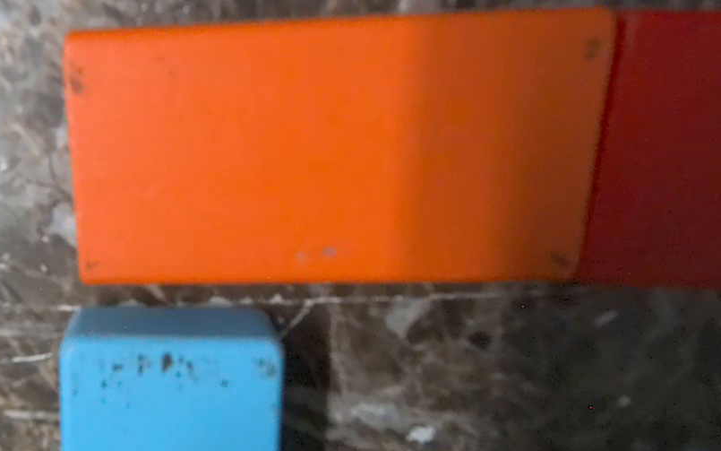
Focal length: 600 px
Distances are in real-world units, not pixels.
Kindly provide the distance between the spot at pixel <296, 411> and the spot at pixel <26, 10>. Tell me briefly. Somewhere around 7 cm.
How far is the spot at pixel <144, 437> to the spot at pixel <287, 296>? Tell me briefly. Estimated: 3 cm.
At what distance from the camera does the spot at pixel <175, 306> appear? Tell me briefly. 8 cm from the camera.
How far is the spot at pixel <296, 411> from me, looking through this camera? Tell me briefly. Somewhere near 10 cm.
What's the depth to the spot at pixel <372, 333>? Tell me briefly. 10 cm.
